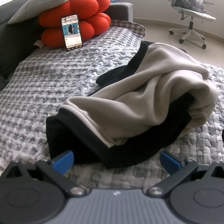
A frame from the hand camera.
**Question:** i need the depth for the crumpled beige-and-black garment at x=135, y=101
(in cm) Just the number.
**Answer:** 18.1

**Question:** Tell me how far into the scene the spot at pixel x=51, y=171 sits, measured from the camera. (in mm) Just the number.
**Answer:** 74

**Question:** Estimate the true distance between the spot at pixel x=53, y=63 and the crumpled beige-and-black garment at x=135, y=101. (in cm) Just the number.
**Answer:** 39.3

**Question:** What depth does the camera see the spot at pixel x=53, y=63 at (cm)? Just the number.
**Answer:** 43.7

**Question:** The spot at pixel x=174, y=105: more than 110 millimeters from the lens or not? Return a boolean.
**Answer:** true

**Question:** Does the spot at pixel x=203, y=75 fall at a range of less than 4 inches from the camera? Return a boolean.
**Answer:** false

